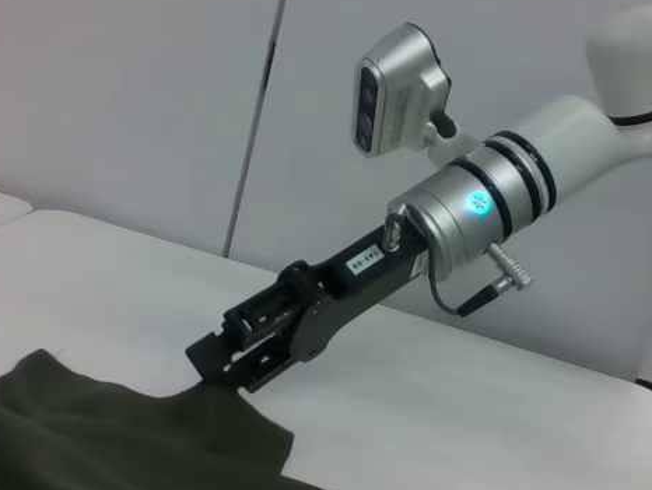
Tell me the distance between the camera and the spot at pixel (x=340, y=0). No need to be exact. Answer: About 742 millimetres from the camera.
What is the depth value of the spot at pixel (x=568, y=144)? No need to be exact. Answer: The camera is 536 millimetres from the spot at pixel (x=568, y=144).
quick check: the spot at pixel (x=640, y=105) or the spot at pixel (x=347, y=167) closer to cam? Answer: Looks like the spot at pixel (x=640, y=105).
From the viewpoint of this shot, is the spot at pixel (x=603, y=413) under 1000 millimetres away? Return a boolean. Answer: True
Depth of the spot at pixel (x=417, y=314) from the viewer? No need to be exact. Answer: Depth: 796 millimetres.
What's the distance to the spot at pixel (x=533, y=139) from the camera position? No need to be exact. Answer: About 537 millimetres.
